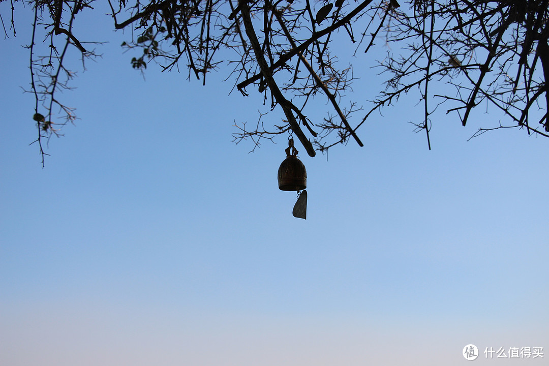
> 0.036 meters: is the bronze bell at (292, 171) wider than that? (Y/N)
Y
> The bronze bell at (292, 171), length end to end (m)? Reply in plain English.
The physical length of the bronze bell at (292, 171) comes to roughly 0.12 meters.
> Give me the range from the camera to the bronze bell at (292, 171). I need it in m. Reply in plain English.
The estimated depth of the bronze bell at (292, 171) from the camera is 1.70 meters.
